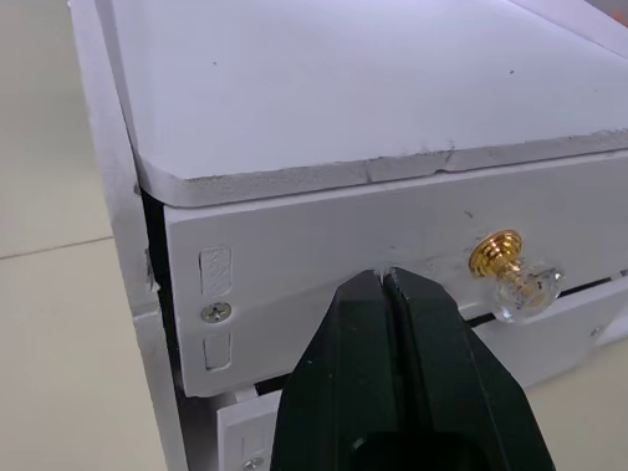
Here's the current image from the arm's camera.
Query: Distance from camera to the spot at <231, 247>: does it exceed 0.14 m? Answer yes or no.
Result: No.
Query: quick q: the spot at <307, 180> farther from cam than the spot at <244, 408>? Answer yes or no.
Result: No.
Query: How far does the camera sit from the spot at <207, 123>?
Result: 0.090 m.
Query: Determine whether the spot at <98, 141> or the spot at <471, 216> is closer to the camera.
Result: The spot at <98, 141>.
Query: Are the camera and the spot at <146, 247> separated by more than 0.2 m? Answer yes or no.
Result: No.
Query: Measure the straight-line distance from the spot at <207, 123> to the spot at <231, 247>.
Result: 0.024 m.
